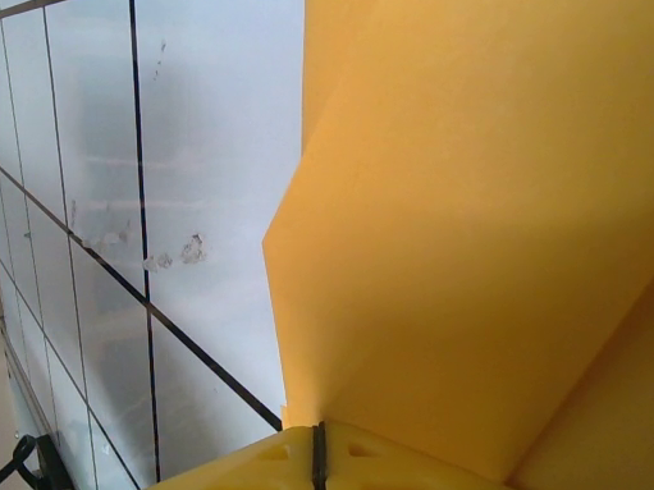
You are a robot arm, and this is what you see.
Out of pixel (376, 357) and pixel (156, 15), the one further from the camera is pixel (156, 15).
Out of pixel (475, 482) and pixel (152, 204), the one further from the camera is pixel (152, 204).
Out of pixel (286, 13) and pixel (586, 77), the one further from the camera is pixel (286, 13).
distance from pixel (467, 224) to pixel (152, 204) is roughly 11.5 centimetres
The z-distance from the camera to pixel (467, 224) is 6.2 centimetres.
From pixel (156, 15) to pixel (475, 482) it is 12.8 centimetres.
